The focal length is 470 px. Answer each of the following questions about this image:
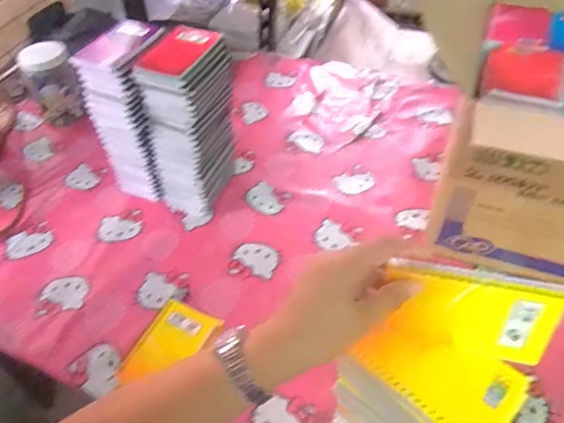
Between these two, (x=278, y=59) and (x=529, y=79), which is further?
(x=278, y=59)

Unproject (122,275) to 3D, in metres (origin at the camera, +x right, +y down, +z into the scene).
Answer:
(-0.261, 0.104, 0.749)

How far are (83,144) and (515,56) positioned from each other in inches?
31.55

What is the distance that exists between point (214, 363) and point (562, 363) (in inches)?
20.68

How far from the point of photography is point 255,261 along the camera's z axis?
772mm

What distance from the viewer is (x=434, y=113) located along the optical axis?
1.013 m

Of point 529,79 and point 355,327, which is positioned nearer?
point 355,327

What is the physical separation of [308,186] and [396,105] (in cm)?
32.3

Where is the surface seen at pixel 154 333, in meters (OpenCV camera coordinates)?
(-0.181, 0.172, 0.653)

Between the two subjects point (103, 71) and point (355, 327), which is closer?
point (355, 327)

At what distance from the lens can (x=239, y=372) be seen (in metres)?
0.349

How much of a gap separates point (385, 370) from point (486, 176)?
35.6 centimetres

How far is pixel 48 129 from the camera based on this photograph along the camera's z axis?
99.9cm

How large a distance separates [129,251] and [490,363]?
58.4 cm

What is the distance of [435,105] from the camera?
102.7 centimetres

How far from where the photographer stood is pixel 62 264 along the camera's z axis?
2.491 ft

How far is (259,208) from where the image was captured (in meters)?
0.842

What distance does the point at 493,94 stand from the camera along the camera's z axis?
59.1 cm

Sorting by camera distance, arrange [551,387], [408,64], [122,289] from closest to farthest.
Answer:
[551,387] → [122,289] → [408,64]

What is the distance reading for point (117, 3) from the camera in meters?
1.440

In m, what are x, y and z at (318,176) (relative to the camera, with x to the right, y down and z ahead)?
(0.069, -0.067, 0.896)

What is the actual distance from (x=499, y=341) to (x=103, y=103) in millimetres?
629

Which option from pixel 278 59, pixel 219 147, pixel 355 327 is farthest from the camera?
pixel 278 59
